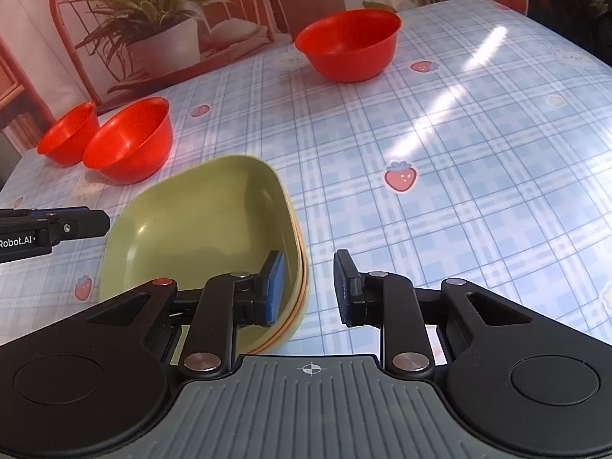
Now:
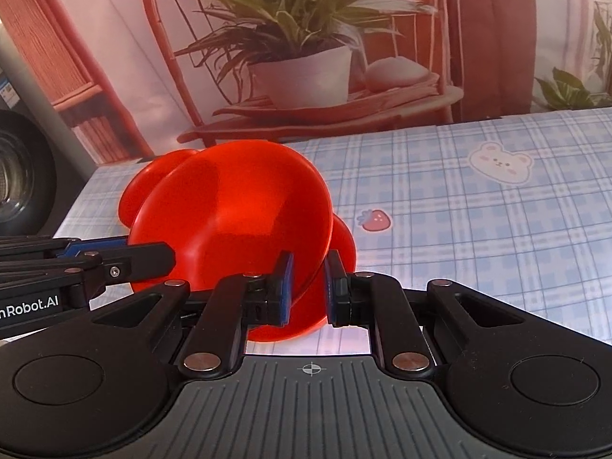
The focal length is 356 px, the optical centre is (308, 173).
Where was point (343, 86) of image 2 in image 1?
[195, 48]
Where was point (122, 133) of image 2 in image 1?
[42, 124]
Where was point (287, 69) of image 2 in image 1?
[153, 44]
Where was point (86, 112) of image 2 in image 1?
[13, 111]
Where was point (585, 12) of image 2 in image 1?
out of view
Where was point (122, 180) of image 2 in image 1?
hidden
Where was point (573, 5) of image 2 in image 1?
out of view
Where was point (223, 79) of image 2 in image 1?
[110, 61]
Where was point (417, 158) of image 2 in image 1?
[236, 74]
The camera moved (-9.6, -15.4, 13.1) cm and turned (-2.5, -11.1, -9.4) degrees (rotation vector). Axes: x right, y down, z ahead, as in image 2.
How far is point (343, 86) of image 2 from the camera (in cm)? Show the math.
Same point in image 1: (195, 48)
Lens distortion: too large to triangulate
Estimated depth ≈ 48.2 cm
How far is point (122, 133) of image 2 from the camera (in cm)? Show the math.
Same point in image 1: (42, 124)
Lens distortion: too large to triangulate
Estimated depth ≈ 59.7 cm
